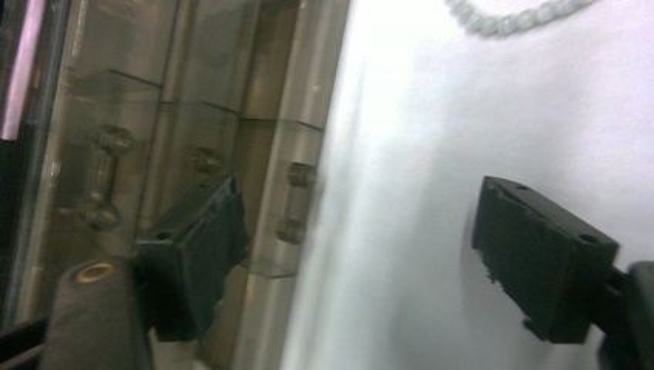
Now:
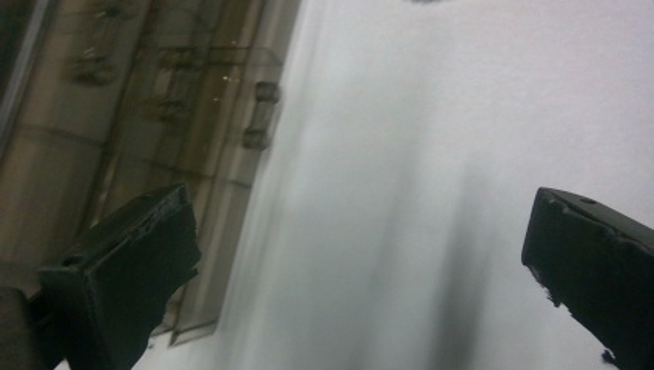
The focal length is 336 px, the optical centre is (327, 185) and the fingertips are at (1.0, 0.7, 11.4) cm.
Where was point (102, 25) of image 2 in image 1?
[101, 166]
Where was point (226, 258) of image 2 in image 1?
[277, 351]
